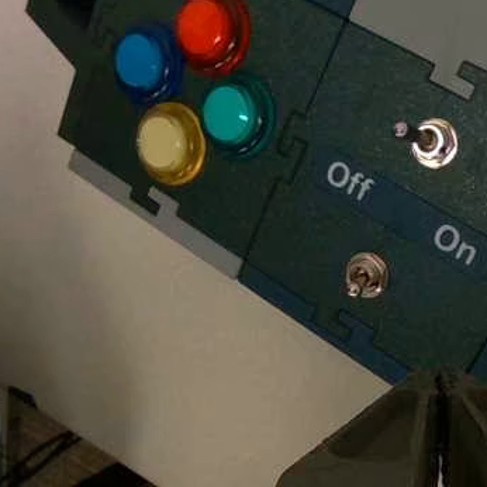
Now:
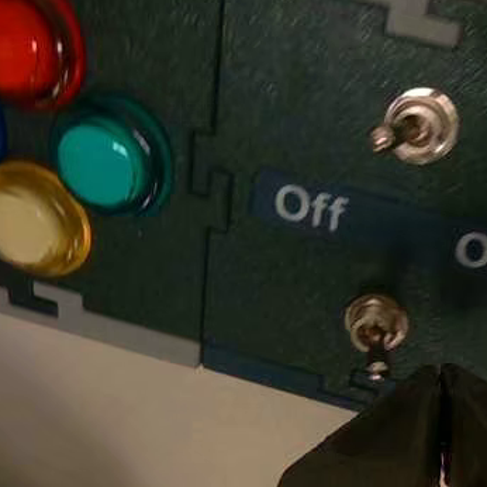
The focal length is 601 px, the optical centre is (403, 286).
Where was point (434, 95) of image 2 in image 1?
[447, 125]
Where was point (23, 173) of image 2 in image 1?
[178, 110]
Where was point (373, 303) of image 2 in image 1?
[369, 259]
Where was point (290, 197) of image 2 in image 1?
[338, 170]
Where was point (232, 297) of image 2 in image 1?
[277, 231]
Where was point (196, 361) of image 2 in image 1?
[236, 273]
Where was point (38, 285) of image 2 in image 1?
[153, 189]
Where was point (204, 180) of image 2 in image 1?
[288, 145]
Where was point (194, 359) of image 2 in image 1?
[235, 272]
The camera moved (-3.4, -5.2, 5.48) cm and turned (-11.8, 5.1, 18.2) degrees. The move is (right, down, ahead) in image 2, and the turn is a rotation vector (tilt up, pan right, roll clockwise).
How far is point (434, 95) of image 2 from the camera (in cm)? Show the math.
Same point in image 1: (447, 125)
Lens distortion: small
Without the rotation = (447, 125) rotated by (11.8, -5.1, -18.2) degrees = (318, -13)
Parallax in x = 318 - 434 = -116 px
Pixels from centre = 318 - 403 = -85 px
Depth = (focal length * move right - pixels from centre * move ahead) / parallax = (601 * (-3.4) - (-85) * 5.48) / (-116) = (-2043.4 - (-465.8)) / (-116) = -1577.6 / (-116) = 13.6 cm
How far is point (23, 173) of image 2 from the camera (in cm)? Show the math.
Same point in image 1: (178, 110)
Lens distortion: small
Without the rotation = (178, 110) rotated by (11.8, -5.1, -18.2) degrees = (25, 57)
Parallax in y = 57 - 173 = -116 px
Pixels from centre = 57 - 286 = -229 px
Depth = (focal length * move down - pixels from centre * move ahead) / parallax = (601 * (-5.2) - (-229) * 5.48) / (-116) = (-3125.2 - (-1254.92)) / (-116) = -1870.28 / (-116) = 16.1 cm
